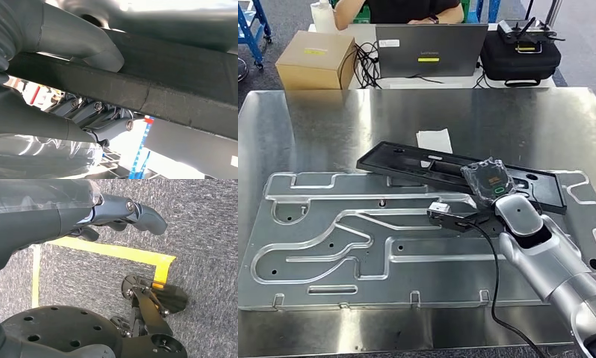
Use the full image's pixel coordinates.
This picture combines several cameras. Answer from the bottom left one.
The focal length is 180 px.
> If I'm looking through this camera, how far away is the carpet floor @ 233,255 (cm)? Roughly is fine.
43 cm
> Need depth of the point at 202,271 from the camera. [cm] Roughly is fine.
46 cm
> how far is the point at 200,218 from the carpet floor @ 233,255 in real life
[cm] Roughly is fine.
12 cm
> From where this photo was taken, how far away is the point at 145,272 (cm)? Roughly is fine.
53 cm
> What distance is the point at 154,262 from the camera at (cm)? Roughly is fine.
51 cm
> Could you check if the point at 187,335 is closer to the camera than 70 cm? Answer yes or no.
yes
